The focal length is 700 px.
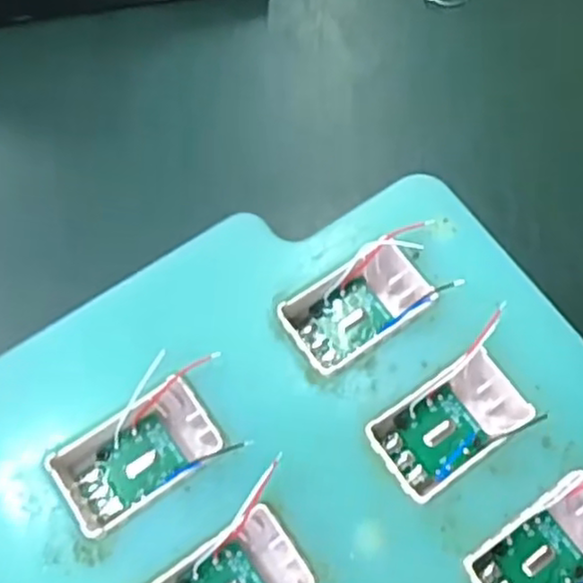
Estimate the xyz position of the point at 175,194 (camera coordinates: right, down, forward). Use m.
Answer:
(-0.033, -0.028, 0.205)

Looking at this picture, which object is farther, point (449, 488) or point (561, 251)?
point (561, 251)

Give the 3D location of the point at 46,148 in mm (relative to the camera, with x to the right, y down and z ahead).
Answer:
(-71, -42, 213)

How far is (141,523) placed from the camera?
0.139 metres

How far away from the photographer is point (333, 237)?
0.526 feet

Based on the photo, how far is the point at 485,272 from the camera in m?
0.156

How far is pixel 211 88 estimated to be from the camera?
0.714 ft

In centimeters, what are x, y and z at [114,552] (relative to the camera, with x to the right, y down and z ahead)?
(-3.4, 5.0, 13.7)

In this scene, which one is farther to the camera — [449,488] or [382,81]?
[382,81]

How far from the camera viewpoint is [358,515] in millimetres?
137

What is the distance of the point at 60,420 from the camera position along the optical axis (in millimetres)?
146

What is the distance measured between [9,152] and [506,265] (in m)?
0.145

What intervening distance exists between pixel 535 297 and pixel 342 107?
3.57 inches

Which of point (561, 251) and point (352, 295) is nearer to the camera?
point (352, 295)

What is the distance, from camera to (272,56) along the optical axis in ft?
0.721

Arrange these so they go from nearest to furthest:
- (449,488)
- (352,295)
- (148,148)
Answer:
(449,488) < (352,295) < (148,148)

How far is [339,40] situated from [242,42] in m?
0.030

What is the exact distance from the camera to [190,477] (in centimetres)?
14.2

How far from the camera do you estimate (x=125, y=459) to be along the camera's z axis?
152mm

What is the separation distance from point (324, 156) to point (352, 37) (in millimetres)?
46

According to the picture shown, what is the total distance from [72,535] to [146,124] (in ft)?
0.409

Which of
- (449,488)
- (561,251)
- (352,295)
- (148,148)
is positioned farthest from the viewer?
(148,148)

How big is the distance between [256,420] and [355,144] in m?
0.095
